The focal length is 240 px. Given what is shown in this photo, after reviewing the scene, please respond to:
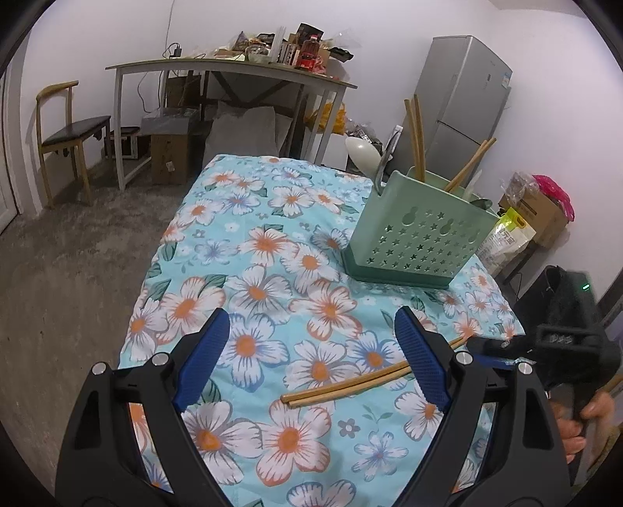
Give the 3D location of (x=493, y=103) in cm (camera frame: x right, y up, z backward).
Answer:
(157.4, 126.5, -136.0)

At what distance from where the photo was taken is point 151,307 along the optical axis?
0.599 ft

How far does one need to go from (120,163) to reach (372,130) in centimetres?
203.9

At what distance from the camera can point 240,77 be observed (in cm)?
149.3

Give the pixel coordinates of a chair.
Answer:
(66, 133)

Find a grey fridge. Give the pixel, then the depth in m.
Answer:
[463, 105], 1.406 m

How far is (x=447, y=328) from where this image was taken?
26.2 centimetres

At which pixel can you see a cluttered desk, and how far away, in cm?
(234, 70), 73.2 cm

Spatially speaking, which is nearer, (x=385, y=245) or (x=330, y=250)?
(x=385, y=245)

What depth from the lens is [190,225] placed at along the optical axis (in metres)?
0.280

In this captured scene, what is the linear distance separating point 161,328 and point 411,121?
0.338 m

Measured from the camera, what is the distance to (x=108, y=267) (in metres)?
0.674

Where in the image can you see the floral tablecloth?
(273, 250)

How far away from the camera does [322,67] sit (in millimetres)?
1425

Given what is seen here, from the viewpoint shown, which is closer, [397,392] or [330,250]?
[397,392]

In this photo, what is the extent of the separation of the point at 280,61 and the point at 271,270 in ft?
4.428

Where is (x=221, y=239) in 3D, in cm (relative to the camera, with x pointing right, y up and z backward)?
(-10.7, 1.1, -26.8)

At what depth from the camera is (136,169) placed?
3.753 ft

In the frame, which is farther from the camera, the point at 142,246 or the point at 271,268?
the point at 142,246

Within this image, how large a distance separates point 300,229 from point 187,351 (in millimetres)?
247

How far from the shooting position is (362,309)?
0.805ft

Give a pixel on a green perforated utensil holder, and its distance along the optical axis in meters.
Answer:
[417,234], 0.259 meters
